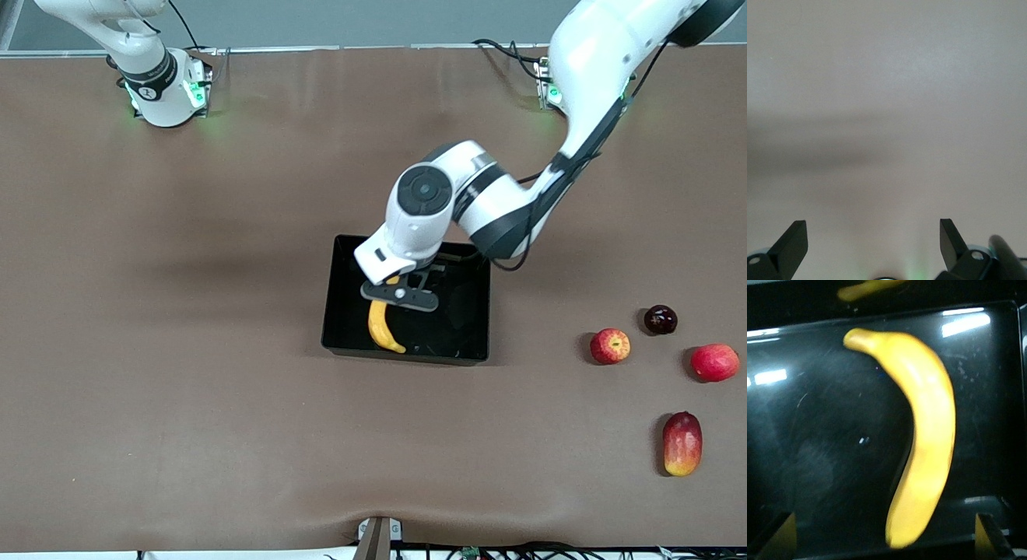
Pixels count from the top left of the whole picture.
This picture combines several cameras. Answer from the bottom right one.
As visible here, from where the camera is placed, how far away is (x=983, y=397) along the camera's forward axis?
270 millimetres

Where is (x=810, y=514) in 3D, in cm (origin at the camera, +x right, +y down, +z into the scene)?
(-7.1, 8.8, 28.9)

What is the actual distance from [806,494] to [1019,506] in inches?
7.94

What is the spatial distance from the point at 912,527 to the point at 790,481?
0.118 meters

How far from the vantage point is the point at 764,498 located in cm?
28.7

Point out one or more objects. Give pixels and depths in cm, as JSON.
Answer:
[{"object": "banana", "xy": [927, 427], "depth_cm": 23.5}]

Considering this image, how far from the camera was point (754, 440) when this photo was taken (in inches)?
10.93

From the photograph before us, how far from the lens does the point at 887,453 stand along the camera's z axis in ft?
0.915

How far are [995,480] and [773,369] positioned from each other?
224 mm

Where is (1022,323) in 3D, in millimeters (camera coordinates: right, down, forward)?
(118, -84, 256)

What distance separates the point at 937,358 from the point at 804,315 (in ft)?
0.358

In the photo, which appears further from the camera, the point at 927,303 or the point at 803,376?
the point at 803,376

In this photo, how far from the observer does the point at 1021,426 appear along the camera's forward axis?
274mm

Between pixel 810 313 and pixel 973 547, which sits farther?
pixel 973 547

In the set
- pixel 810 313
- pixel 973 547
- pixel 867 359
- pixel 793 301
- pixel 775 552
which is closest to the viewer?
pixel 775 552

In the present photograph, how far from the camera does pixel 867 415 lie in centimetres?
27.3

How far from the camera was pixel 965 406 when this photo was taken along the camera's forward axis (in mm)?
271

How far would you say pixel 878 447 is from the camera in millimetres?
278
